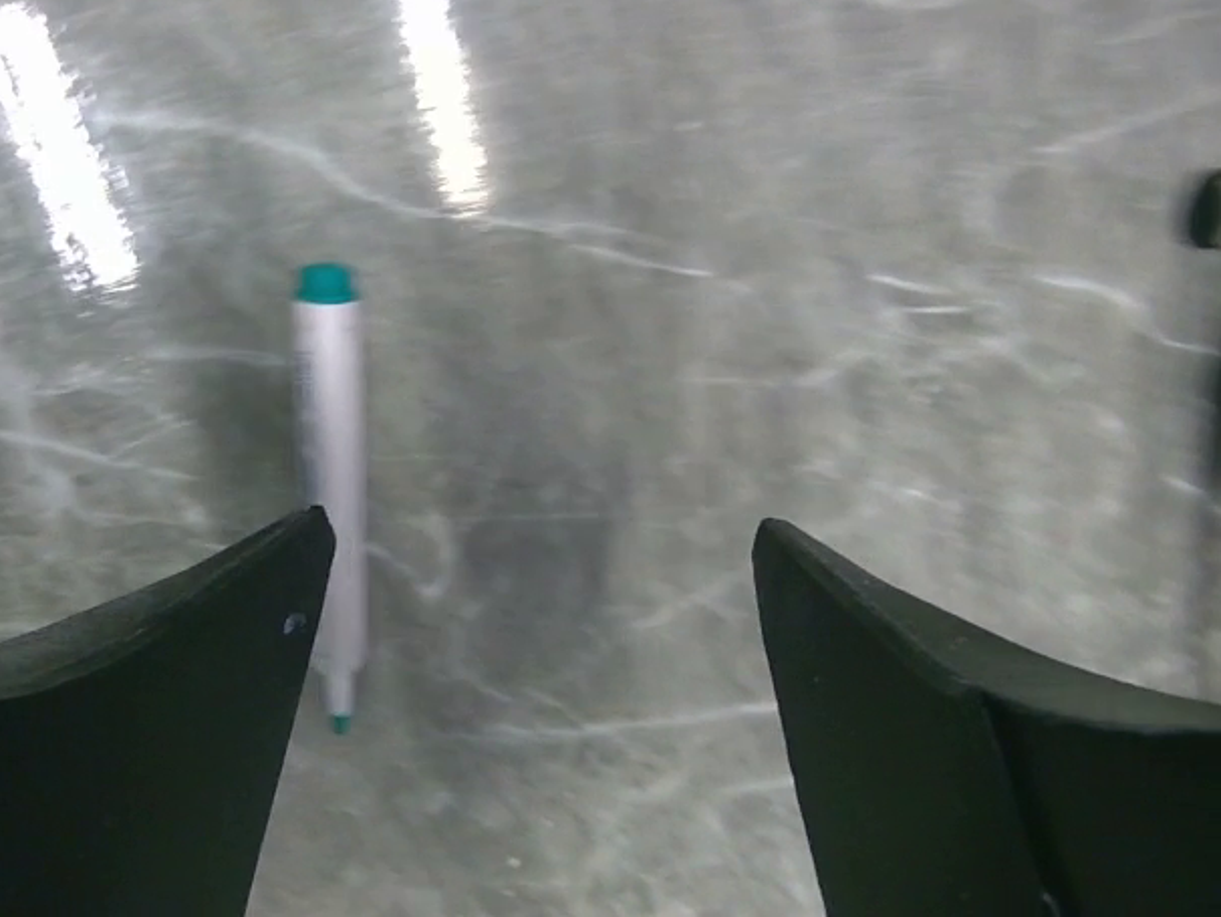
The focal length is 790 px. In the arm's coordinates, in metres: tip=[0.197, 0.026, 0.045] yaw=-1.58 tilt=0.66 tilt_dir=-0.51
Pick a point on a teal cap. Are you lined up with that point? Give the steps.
Teal cap: pixel (327, 281)
Where the gripper would land if it went straight down: (487, 459)
Error right in the image ≈ -0.033 m
Error up in the image ≈ 0.044 m
Image right, in the arm's axes = (cos(yaw), sin(yaw)) = (cos(-1.58), sin(-1.58)) = (-0.009, -1.000)
Image up, in the arm's axes = (-sin(yaw), cos(yaw)) = (1.000, -0.009)
Move = error right · image right + error up · image up = -0.033 · (-0.009, -1.000) + 0.044 · (1.000, -0.009) = (0.044, 0.033) m
Goal = tip + move = (0.197, 0.026) + (0.044, 0.033) = (0.241, 0.059) m
Length of the move = √(0.044² + 0.033²) = 0.055 m
Lined up (within 0.02 m)? 0.055 ≥ 0.02, so no
